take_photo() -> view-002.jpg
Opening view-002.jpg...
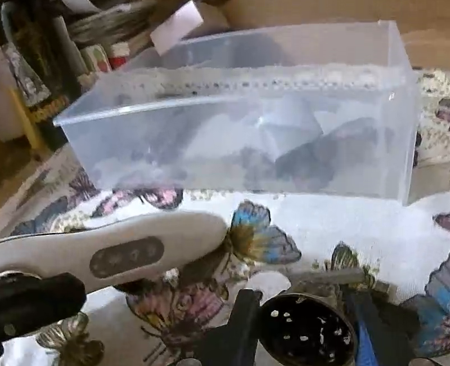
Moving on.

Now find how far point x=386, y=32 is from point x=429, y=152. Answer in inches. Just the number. 4.8
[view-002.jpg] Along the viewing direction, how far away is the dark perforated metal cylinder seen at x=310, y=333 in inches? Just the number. 3.8
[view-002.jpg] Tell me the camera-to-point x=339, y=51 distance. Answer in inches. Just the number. 12.0
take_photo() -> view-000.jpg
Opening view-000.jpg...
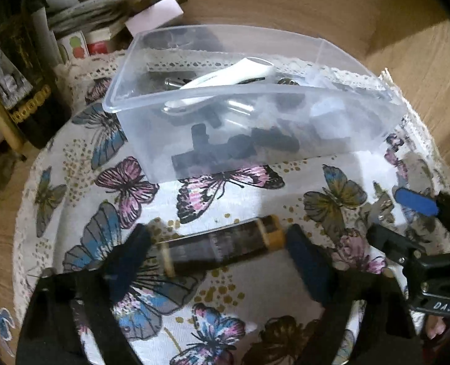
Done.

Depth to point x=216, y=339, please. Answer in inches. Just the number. 3.3
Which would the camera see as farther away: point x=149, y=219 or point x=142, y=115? point x=149, y=219
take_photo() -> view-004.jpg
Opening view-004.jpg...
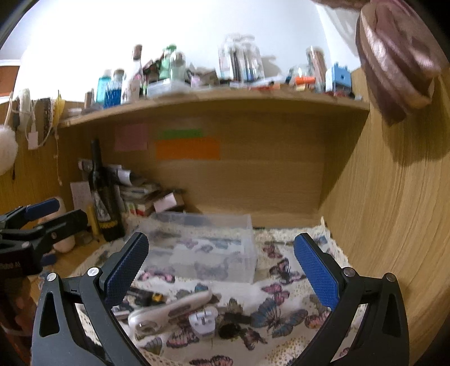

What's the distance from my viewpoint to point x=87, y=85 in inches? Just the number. 19.3
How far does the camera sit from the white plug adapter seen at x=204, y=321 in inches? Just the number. 7.6
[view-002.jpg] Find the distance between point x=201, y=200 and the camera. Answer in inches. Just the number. 9.5
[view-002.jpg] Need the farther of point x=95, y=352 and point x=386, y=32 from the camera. point x=386, y=32
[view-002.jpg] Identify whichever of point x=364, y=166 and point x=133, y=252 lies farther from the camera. point x=364, y=166
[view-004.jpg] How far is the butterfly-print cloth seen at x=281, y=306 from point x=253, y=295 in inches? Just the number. 2.2
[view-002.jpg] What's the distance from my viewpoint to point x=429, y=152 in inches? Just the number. 8.7
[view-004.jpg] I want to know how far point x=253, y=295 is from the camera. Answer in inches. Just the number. 10.6
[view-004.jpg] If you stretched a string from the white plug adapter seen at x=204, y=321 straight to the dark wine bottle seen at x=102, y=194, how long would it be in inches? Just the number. 14.9
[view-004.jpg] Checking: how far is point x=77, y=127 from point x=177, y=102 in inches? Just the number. 16.7
